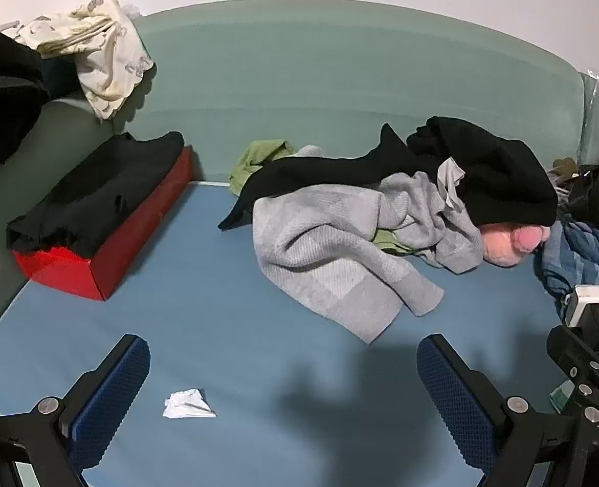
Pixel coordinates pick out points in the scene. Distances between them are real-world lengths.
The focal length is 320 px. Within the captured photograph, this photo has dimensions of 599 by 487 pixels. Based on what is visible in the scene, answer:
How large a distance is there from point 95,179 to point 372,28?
570mm

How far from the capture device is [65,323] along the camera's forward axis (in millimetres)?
356

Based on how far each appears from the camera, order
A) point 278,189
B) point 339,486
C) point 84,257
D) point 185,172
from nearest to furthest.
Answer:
point 339,486, point 84,257, point 278,189, point 185,172

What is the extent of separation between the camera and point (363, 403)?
11.88 inches

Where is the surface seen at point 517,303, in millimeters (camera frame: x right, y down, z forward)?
(340, 94, 397)

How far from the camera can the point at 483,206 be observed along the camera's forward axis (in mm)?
389

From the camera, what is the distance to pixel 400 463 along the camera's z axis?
0.801ft

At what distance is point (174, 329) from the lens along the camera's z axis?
374 mm

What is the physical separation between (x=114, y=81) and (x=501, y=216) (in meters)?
0.76

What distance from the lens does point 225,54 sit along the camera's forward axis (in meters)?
0.52

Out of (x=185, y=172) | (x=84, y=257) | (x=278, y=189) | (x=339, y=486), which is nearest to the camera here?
(x=339, y=486)

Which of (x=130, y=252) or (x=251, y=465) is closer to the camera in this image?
(x=251, y=465)

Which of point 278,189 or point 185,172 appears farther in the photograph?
point 185,172

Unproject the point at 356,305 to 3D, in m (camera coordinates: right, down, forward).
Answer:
(0.070, 0.076, 0.376)

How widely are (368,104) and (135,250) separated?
0.50m

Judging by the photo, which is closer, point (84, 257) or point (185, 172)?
point (84, 257)

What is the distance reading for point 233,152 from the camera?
64.2cm

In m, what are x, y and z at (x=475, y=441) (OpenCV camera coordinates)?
(0.048, 0.052, 0.062)

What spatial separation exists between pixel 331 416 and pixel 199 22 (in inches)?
26.93

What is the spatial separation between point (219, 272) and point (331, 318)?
187mm

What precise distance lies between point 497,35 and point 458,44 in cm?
9.4

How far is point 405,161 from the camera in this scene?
17.01 inches

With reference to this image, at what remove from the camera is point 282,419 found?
288 millimetres
